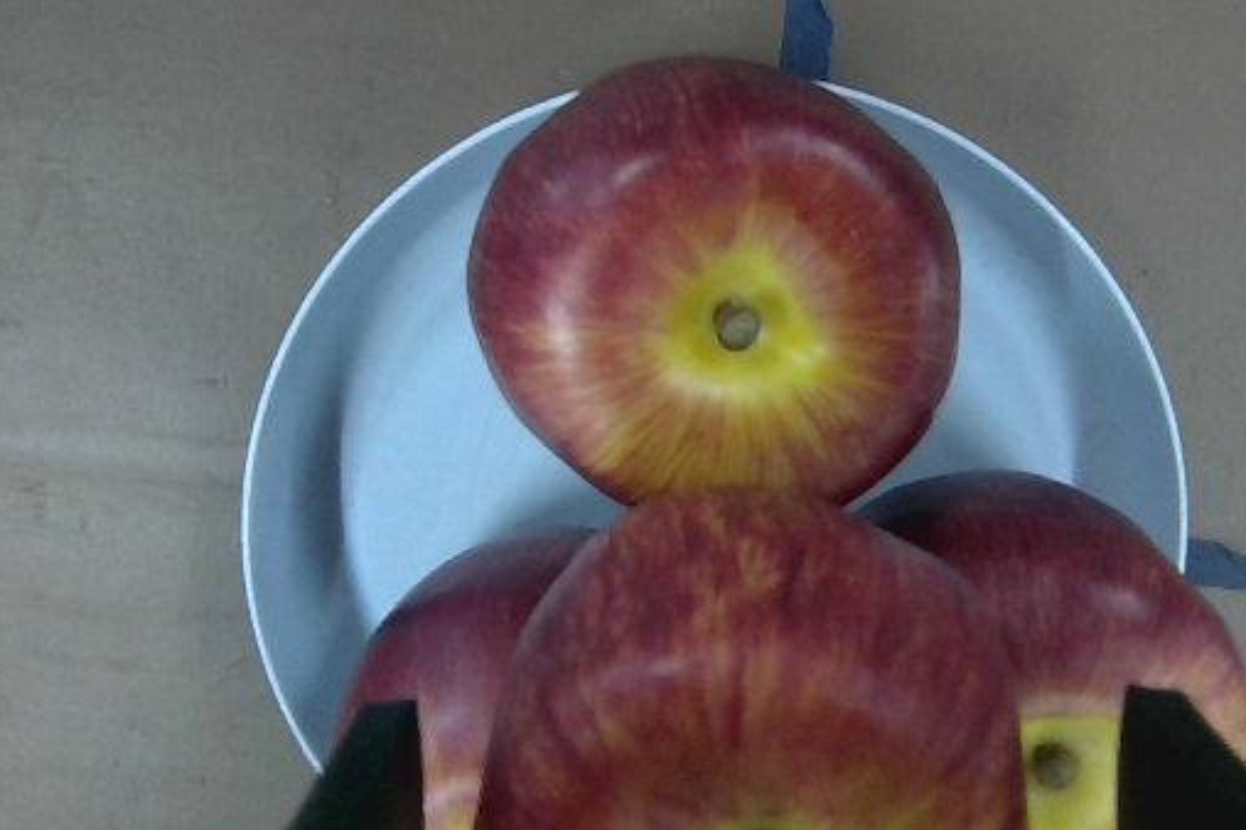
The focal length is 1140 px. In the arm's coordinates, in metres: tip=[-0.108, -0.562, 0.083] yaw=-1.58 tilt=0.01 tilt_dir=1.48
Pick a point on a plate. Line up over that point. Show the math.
Plate: pixel (382, 460)
Where the gripper would land: (740, 550)
Offset right in the picture ≈ -0.073 m
Offset up in the picture ≈ 0.022 m
Picture right, in the arm's axes = (cos(yaw), sin(yaw)) = (cos(-1.58), sin(-1.58)) = (-0.009, -1.000)
Picture up, in the arm's axes = (-sin(yaw), cos(yaw)) = (1.000, -0.009)
Move = offset right × picture right + offset up × picture up = -0.073 × (-0.009, -1.000) + 0.022 × (1.000, -0.009) = (0.023, 0.073) m
New position = tip + move = (-0.108, -0.562) + (0.023, 0.073) = (-0.085, -0.489) m
Distance to move = √(0.023² + 0.073²) = 0.077 m
Lined up before the move (within 0.02 m)? 0.077 ≥ 0.02, so no
